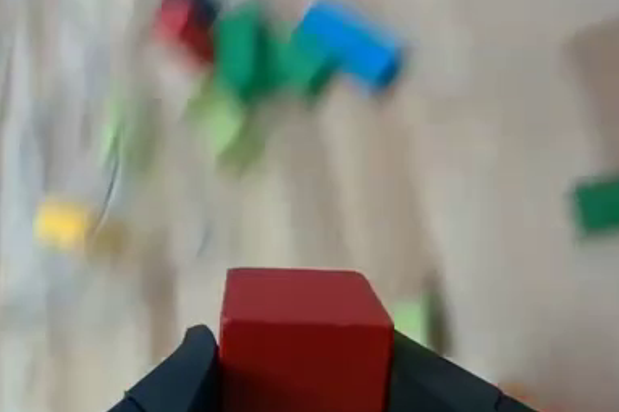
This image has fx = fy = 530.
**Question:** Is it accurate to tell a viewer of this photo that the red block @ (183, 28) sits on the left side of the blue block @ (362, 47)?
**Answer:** yes

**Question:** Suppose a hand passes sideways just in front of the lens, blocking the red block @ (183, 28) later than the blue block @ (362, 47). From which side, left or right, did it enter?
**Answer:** right

